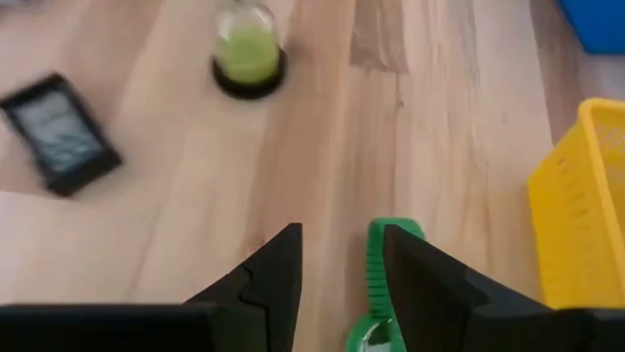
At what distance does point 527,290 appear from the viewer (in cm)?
16.9

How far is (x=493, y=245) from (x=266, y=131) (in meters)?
0.140

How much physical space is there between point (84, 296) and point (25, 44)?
0.164 meters

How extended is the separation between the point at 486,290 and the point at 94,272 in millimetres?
169

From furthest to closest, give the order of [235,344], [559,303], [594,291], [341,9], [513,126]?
[341,9] → [513,126] → [559,303] → [594,291] → [235,344]

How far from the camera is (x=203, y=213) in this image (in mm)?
173

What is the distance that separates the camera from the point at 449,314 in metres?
0.064

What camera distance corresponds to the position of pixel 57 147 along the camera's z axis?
169mm

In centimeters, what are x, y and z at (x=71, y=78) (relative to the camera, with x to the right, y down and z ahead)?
(-14.5, -5.8, 19.9)

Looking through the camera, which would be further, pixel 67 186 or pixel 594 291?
pixel 67 186

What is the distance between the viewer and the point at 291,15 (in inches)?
9.13

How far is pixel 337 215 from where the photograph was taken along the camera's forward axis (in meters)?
0.178

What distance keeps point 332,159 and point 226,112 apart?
0.224 ft

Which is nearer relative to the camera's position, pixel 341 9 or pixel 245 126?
pixel 245 126

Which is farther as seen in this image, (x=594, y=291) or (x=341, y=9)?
(x=341, y=9)

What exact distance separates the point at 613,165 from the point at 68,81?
314 mm

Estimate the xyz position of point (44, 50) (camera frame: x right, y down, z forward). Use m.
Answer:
(-0.166, -0.077, 0.206)

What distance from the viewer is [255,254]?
0.081 metres

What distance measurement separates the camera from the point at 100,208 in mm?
170

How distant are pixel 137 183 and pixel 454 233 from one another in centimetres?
17.2

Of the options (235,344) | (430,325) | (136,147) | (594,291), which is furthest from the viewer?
(136,147)

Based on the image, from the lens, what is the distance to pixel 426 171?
0.192 meters

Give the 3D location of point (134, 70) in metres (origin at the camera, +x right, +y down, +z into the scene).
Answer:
(-0.110, -0.065, 0.205)
